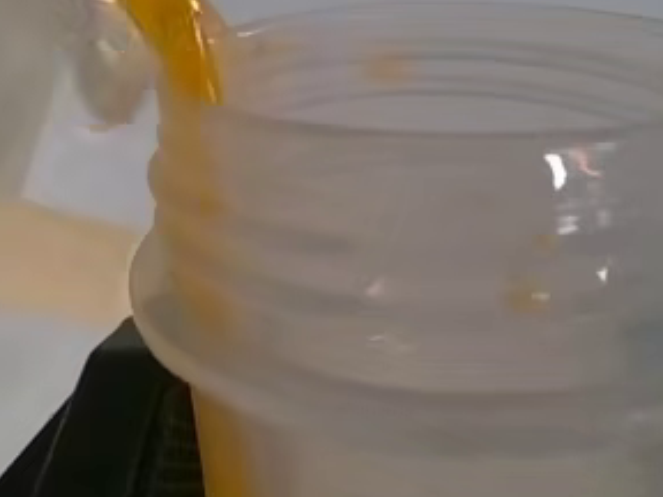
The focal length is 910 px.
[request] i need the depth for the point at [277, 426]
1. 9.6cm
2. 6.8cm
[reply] 2
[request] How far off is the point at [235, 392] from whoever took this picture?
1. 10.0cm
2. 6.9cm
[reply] 2
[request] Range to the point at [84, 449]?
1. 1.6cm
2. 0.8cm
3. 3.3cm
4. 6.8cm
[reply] 4
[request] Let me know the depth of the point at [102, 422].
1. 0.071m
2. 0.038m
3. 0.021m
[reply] 1
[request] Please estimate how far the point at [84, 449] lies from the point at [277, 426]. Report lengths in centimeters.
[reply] 1.5cm
